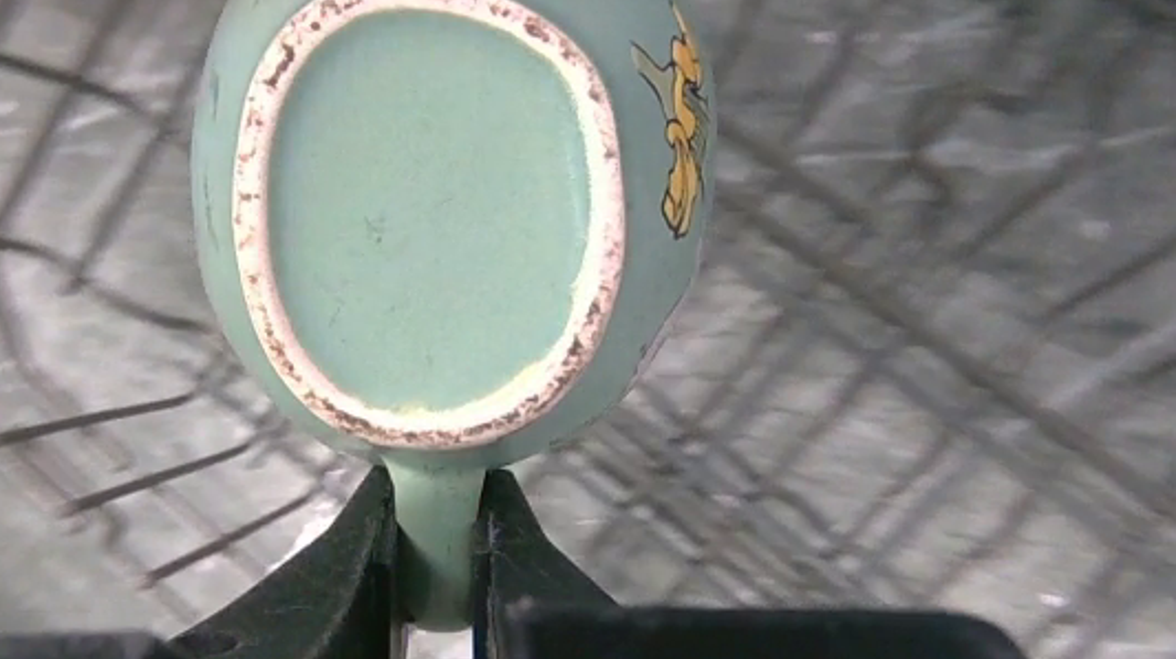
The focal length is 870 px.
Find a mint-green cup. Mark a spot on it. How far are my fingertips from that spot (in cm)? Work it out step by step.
Where the fingertips would meet: at (468, 475), depth ≈ 14.9 cm
Mint-green cup: at (453, 153), depth ≈ 9.0 cm
Forward = object depth - fingertip depth = 9.0 - 14.9 = -5.9 cm
Right of the fingertips ≈ 0.0 cm
Down from the fingertips ≈ -4.0 cm
Straight-line distance = √(forward² + right² + down²) = √((-5.9)² + 0.0² + (-4.0)²) = 7.1 cm
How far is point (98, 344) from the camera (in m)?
0.337
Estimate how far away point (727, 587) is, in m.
0.279
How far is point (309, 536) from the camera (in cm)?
32.0
